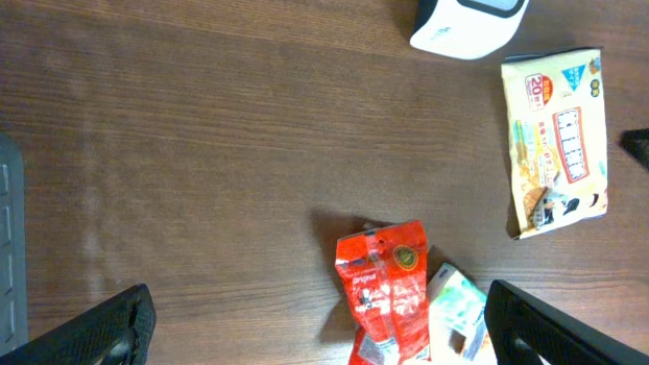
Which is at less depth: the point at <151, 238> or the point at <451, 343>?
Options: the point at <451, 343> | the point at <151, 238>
the point at <151, 238>

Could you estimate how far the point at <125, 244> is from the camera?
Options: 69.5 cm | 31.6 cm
31.6 cm

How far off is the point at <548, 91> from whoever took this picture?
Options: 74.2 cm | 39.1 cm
39.1 cm

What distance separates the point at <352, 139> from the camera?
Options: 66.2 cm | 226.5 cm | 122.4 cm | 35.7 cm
35.7 cm

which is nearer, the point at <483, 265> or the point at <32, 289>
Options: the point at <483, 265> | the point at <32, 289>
the point at <32, 289>

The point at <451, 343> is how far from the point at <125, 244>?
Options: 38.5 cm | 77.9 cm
38.5 cm

